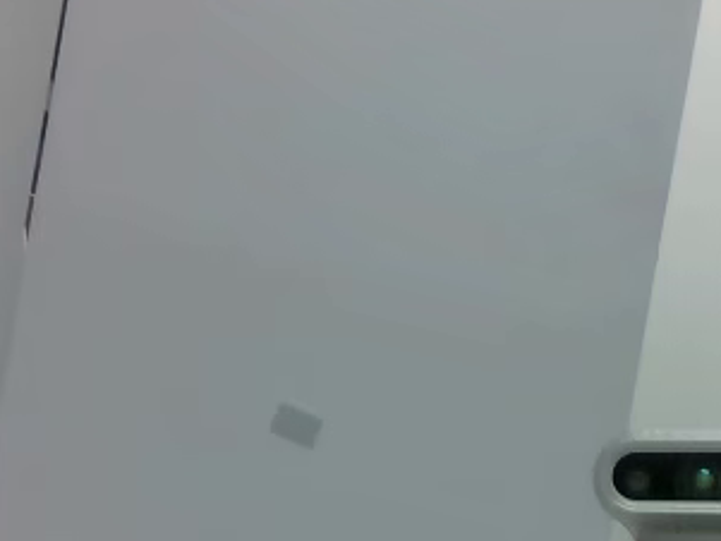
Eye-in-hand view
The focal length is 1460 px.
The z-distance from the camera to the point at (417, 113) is 98 centimeters.
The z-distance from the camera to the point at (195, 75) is 100 centimeters.
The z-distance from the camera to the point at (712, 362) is 124 centimeters.
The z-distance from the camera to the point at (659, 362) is 125 centimeters.
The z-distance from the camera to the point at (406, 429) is 97 centimeters.
